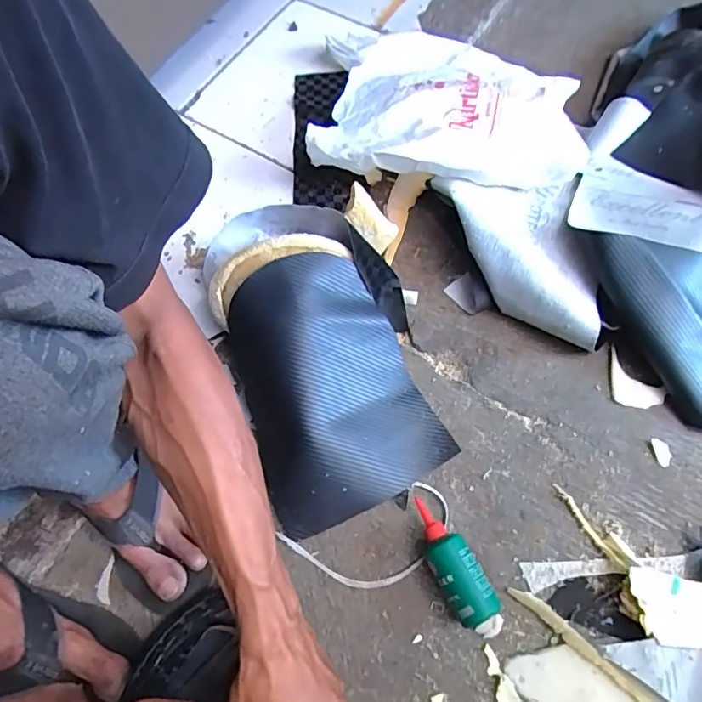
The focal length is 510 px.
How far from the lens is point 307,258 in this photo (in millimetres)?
541

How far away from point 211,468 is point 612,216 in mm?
534

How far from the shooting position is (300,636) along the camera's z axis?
1.262 feet

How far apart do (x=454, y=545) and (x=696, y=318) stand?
1.149 feet

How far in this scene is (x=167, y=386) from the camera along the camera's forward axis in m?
0.355

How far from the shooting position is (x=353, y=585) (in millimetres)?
502

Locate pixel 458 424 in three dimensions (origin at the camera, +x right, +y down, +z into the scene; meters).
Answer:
(0.119, 0.082, 0.563)

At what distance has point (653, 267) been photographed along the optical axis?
0.544 m

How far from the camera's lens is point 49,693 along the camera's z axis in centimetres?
45.6

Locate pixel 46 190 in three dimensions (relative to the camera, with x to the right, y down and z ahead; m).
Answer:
(-0.138, -0.072, 0.230)

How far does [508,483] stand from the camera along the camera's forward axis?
1.749 ft

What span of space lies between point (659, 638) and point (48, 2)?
60.2 centimetres

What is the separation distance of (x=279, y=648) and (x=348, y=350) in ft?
0.940

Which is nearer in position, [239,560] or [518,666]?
[239,560]

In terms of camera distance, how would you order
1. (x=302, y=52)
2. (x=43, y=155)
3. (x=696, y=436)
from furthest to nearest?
1. (x=302, y=52)
2. (x=696, y=436)
3. (x=43, y=155)

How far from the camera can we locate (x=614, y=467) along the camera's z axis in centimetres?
53.2

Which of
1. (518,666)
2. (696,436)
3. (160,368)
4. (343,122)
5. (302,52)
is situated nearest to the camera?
(160,368)

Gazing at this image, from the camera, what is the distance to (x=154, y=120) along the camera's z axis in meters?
0.282

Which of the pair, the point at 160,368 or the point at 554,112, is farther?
the point at 554,112

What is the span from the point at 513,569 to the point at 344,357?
27.1 cm

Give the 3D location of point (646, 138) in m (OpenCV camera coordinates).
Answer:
(0.383, -0.275, 0.659)

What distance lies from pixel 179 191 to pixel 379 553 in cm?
38.9

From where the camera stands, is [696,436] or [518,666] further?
[696,436]
